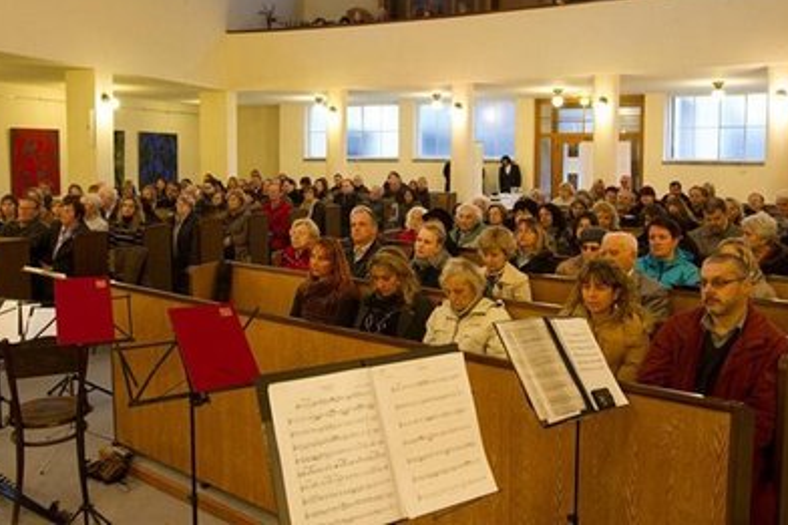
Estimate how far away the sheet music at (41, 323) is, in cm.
375.9
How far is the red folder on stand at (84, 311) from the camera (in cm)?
343.9
